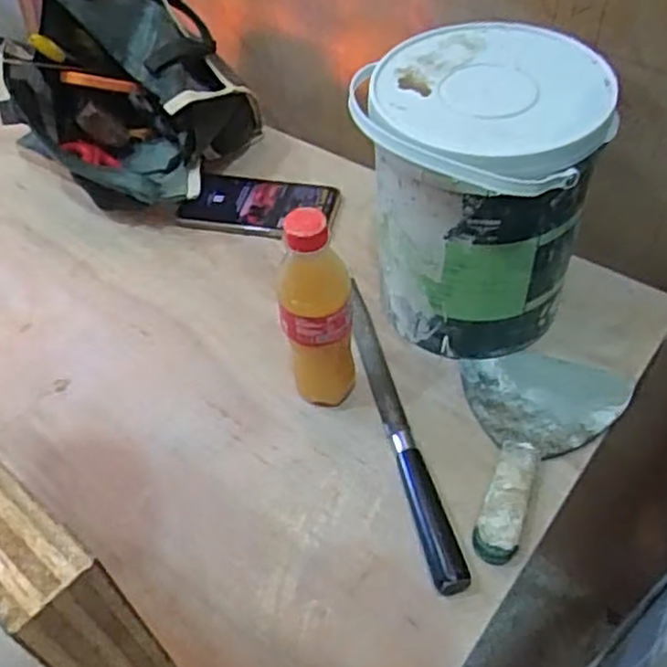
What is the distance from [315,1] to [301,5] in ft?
0.08

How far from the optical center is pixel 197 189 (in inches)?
28.54

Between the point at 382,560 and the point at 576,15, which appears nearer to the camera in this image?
the point at 382,560

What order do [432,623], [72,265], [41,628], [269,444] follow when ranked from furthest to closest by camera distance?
1. [72,265]
2. [269,444]
3. [432,623]
4. [41,628]

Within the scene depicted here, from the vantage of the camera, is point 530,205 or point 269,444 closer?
point 530,205

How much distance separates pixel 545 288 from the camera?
58.0cm

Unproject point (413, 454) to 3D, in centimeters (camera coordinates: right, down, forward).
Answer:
(6.2, 9.4, 55.4)

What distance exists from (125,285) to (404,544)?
1.224 feet

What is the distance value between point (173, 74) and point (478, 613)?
55.8cm

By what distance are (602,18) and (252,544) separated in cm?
49.6

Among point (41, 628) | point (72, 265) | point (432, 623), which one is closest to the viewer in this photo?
point (41, 628)

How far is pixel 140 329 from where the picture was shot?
2.179ft

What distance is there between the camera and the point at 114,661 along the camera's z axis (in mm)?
167

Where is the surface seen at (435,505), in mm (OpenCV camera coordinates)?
(76, 129, 535)

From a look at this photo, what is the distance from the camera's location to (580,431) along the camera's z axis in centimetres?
55.3

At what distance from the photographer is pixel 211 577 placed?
51.3 centimetres

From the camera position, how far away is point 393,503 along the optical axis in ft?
1.76

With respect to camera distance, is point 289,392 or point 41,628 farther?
point 289,392

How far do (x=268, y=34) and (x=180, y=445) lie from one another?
526 millimetres

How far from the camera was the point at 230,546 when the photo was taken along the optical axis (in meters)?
0.53

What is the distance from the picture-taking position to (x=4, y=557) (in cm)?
14.2

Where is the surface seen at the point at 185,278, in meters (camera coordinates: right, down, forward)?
(-0.145, -0.054, 0.702)

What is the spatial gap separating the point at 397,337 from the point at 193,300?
200mm
